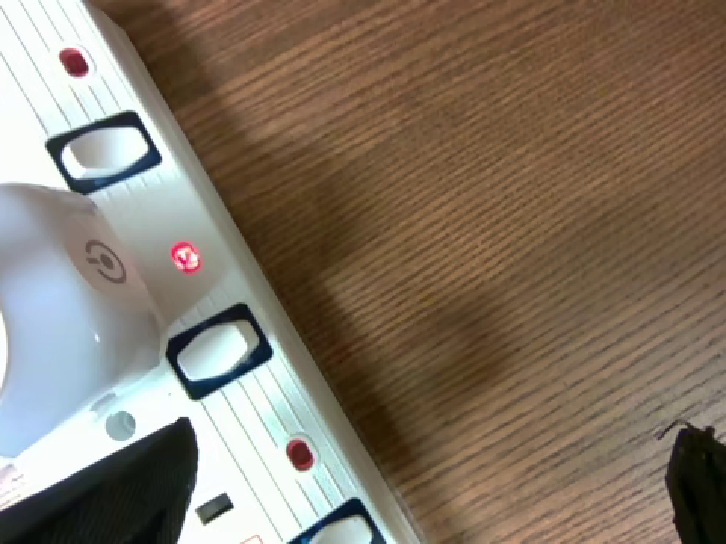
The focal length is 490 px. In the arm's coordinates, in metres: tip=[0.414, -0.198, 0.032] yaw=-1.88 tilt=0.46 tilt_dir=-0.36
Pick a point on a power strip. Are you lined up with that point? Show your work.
Power strip: pixel (50, 70)
Where the gripper would land: (430, 400)
Gap right in the picture ≈ -0.091 m
Gap up in the picture ≈ 0.082 m
Picture right, in the arm's axes = (cos(yaw), sin(yaw)) = (cos(-1.88), sin(-1.88)) = (-0.304, -0.953)
Picture up, in the arm's axes = (-sin(yaw), cos(yaw)) = (0.953, -0.304)
Move = gap right · picture right + gap up · picture up = -0.091 · (-0.304, -0.953) + 0.082 · (0.953, -0.304) = (0.106, 0.062) m
New position = tip + move = (0.414, -0.198) + (0.106, 0.062) = (0.520, -0.136) m
Distance to move = √(0.106² + 0.062²) = 0.123 m
Lined up (within 0.02 m)? 0.123 ≥ 0.02, so no
